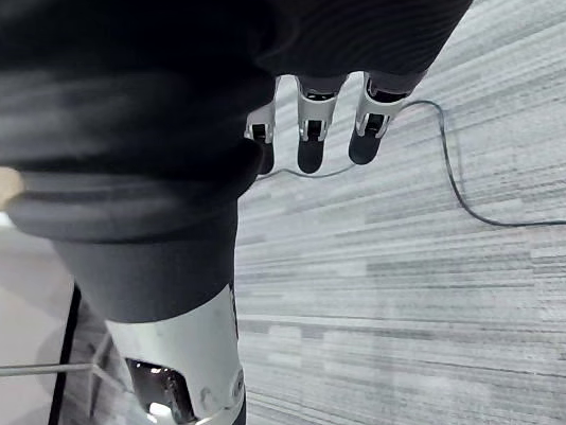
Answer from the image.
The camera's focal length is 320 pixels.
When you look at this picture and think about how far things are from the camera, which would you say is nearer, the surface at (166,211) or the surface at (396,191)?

The surface at (166,211)

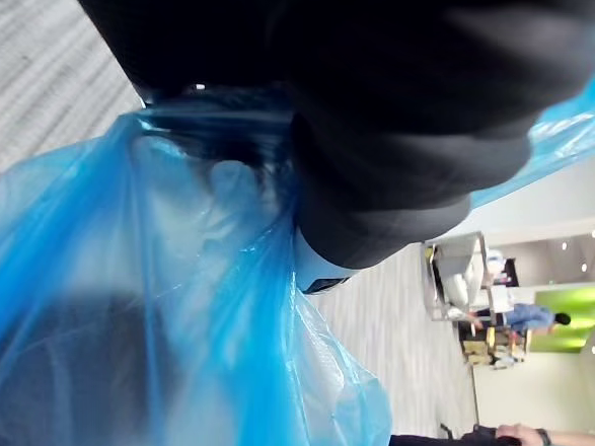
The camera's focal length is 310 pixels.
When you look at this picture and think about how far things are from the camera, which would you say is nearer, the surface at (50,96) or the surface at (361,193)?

The surface at (361,193)

